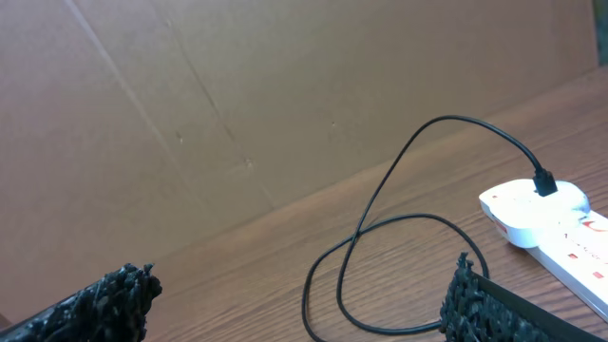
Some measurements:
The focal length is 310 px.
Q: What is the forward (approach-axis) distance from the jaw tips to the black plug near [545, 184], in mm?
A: about 162 millimeters
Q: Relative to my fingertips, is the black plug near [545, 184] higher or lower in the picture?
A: higher
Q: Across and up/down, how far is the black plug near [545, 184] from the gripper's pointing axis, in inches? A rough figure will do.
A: right 8 inches, then down 2 inches
